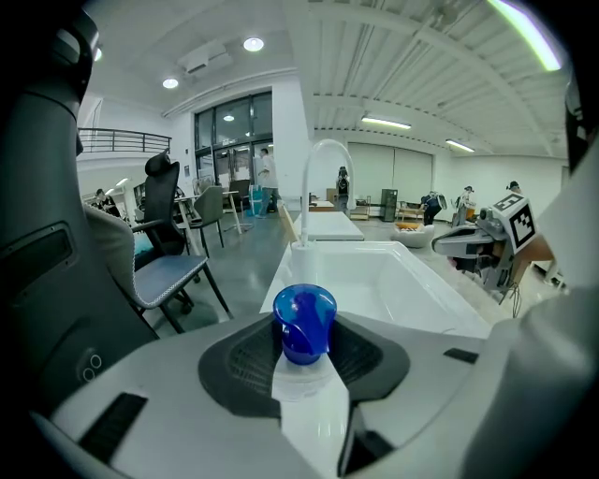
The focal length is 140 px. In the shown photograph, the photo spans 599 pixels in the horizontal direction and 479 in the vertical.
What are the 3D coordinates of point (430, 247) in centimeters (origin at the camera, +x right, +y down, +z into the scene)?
(249.1, 11.6, 219.2)

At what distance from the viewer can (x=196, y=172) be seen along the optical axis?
13.989 feet

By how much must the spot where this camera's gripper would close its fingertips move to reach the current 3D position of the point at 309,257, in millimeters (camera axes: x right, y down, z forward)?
(8, -19, 184)

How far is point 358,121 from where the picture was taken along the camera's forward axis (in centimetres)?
284.1

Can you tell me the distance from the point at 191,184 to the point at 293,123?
162.74 inches

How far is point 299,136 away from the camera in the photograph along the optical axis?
3.639m

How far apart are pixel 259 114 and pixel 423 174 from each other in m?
5.923

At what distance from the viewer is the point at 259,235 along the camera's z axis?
7.575 feet

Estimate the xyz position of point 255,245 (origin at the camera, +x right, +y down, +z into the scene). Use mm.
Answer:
(-629, 57, 1897)

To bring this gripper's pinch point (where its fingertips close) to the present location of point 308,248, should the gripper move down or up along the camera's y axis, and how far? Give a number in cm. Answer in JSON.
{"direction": "up", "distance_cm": 3.9}

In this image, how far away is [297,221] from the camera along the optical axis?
3.191 feet

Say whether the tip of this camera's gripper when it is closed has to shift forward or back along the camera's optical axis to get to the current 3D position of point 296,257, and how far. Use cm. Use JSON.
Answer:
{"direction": "forward", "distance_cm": 18.6}

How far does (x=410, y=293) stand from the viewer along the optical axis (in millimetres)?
332

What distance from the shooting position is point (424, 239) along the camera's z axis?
2103mm

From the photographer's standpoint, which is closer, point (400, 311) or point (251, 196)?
point (400, 311)

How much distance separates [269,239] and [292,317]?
2074 millimetres

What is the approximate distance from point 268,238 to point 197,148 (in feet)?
17.026

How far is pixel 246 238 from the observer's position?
217.3 cm

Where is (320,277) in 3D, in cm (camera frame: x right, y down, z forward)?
(7.2, 13.8, 53.0)

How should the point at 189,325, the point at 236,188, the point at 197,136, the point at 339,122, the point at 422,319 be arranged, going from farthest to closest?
the point at 197,136 → the point at 339,122 → the point at 236,188 → the point at 189,325 → the point at 422,319

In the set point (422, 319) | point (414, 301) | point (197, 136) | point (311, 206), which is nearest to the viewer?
point (422, 319)

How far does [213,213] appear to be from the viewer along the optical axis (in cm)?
144.4

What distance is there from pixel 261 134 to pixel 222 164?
68.13 inches

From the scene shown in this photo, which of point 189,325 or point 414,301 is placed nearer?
point 414,301

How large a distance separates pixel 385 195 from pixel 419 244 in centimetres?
227.9

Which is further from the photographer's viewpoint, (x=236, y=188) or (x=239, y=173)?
(x=239, y=173)

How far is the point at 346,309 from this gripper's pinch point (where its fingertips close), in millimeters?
379
